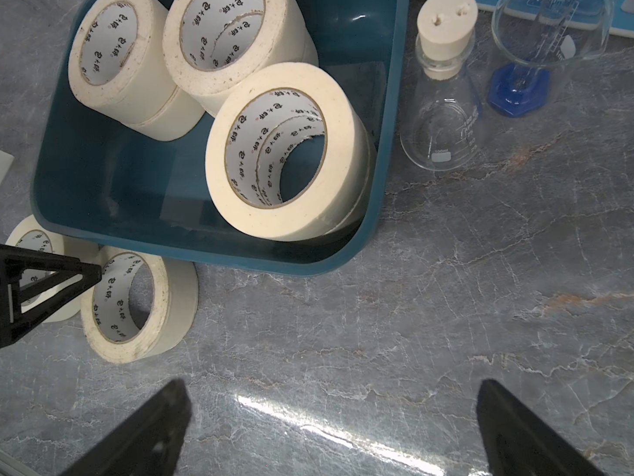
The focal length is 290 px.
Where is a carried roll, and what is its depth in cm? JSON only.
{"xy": [287, 105], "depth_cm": 22.6}
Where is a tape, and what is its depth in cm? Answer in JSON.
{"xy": [29, 236], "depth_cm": 35.0}
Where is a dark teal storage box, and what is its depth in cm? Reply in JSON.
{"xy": [119, 190], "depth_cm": 35.3}
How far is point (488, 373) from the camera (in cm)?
20.9
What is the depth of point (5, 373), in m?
0.378
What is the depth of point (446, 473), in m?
0.208
